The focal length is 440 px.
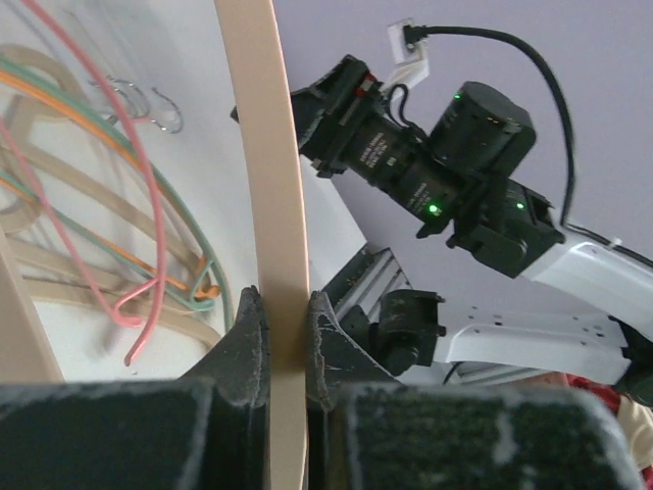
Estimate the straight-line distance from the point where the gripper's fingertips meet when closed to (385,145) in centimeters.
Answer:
26.9

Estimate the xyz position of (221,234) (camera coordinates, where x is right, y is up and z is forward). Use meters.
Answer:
(-0.127, 0.013, 0.521)

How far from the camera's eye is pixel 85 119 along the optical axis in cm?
41.8

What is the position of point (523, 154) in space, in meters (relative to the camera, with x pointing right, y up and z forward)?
(0.157, 0.072, 0.360)

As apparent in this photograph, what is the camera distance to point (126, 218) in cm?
41.9

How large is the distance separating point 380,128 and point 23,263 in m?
0.31

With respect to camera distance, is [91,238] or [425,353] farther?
[425,353]

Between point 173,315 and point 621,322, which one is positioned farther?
point 621,322

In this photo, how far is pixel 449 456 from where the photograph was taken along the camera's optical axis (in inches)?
1.23

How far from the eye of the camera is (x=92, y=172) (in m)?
0.41

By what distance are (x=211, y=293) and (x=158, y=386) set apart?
0.44 meters

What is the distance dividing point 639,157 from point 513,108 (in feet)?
1.43

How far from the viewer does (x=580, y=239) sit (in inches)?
15.97

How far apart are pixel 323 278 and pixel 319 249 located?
4.8 centimetres

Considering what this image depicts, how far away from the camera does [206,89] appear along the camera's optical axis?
0.61 metres

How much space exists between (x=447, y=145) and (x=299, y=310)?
11.03 inches

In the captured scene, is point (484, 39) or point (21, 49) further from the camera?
point (484, 39)

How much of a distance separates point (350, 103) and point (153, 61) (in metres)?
0.32

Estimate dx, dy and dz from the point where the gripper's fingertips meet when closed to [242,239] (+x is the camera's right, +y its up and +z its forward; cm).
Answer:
(-9.5, 2.5, 39.7)

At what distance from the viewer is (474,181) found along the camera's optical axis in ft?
1.23

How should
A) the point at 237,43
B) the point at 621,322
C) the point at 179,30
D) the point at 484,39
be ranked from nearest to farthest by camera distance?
the point at 237,43
the point at 621,322
the point at 179,30
the point at 484,39

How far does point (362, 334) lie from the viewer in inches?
22.49

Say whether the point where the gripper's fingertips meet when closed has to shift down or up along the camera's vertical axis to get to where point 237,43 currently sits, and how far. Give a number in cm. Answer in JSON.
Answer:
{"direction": "up", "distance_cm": 6.5}

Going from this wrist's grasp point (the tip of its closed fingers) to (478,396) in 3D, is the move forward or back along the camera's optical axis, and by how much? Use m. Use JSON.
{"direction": "back", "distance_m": 0.114}

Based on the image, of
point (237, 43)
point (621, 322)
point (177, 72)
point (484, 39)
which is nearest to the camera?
point (237, 43)

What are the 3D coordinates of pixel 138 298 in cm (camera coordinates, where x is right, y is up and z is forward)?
(-17.3, -4.9, 38.9)

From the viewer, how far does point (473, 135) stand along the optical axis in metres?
0.35
